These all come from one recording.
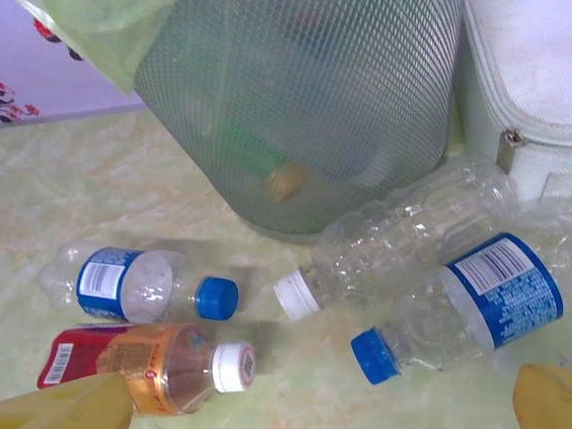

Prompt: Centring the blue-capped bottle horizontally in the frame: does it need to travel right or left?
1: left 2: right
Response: 1

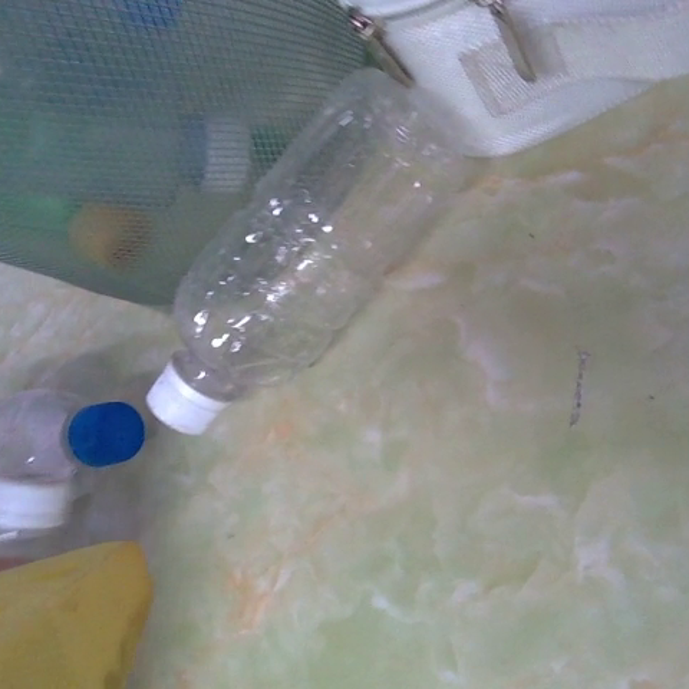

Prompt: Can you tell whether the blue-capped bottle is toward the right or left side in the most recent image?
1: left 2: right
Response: 1

